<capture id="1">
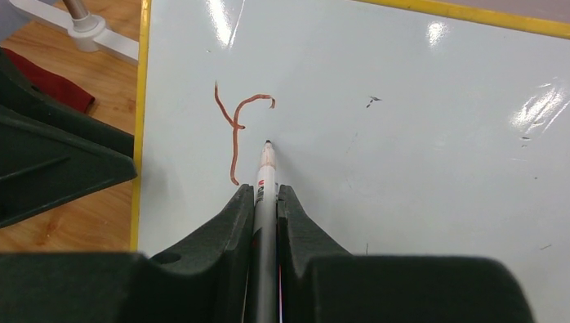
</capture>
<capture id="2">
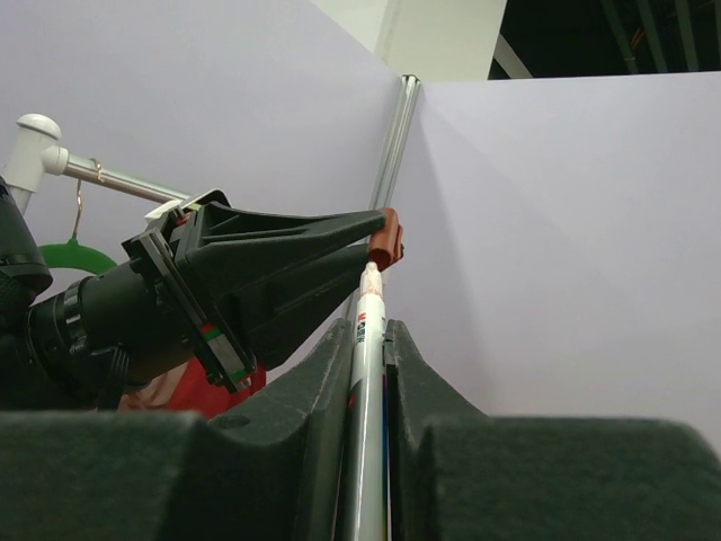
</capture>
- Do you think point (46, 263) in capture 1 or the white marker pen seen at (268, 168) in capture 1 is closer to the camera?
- Point (46, 263) in capture 1.
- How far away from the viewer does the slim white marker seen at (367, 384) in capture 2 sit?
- Approximately 11.4 centimeters.
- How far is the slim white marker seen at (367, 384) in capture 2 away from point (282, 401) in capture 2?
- Approximately 3.3 centimeters.
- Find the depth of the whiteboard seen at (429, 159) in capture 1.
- Approximately 17.9 centimeters.
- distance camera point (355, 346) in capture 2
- Approximately 13.2 centimeters.
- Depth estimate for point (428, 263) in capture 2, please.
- Approximately 97.1 centimeters.
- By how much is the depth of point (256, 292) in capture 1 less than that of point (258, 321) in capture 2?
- 11.1 centimeters.
